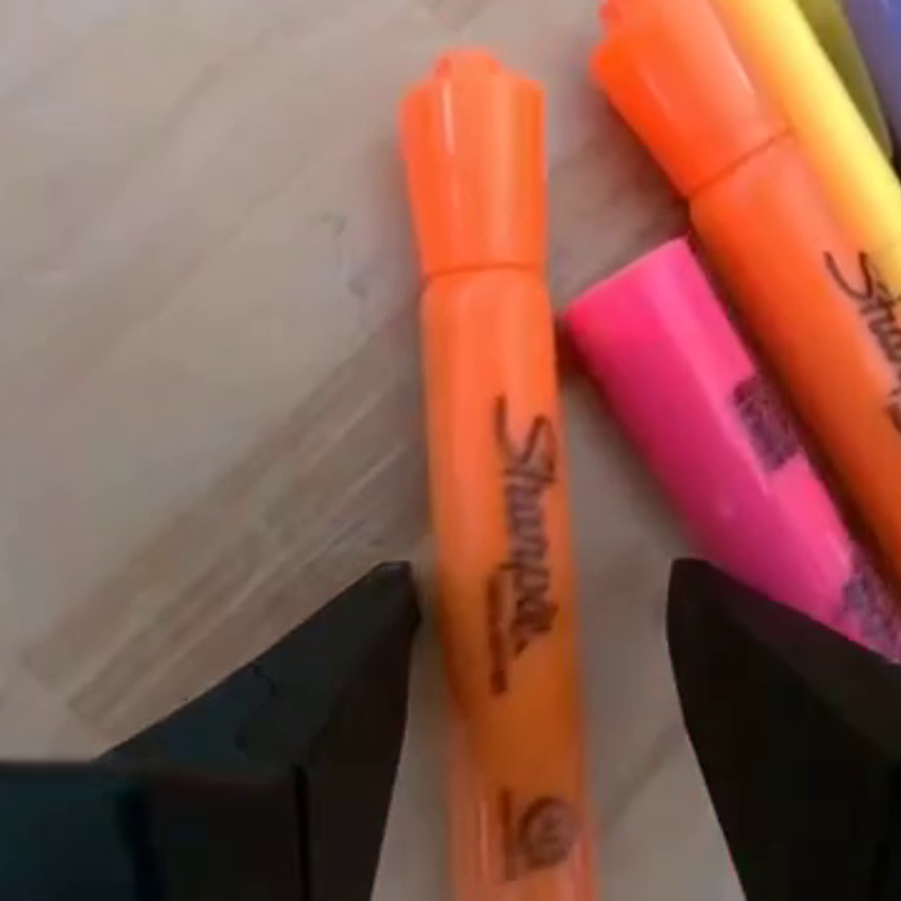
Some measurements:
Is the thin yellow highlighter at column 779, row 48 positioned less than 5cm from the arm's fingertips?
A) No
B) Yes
A)
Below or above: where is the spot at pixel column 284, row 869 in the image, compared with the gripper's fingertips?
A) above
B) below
B)
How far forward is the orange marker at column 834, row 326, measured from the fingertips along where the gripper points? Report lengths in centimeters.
0.5cm
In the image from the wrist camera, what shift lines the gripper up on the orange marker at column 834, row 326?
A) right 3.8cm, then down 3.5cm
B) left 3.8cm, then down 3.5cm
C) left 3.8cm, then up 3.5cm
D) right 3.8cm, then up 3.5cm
D)
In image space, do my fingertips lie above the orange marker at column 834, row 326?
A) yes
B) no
B)
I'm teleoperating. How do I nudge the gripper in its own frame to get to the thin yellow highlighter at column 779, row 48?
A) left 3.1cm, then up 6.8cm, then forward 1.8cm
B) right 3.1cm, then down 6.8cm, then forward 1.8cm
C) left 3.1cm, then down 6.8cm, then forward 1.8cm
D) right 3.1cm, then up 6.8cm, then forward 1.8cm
D)
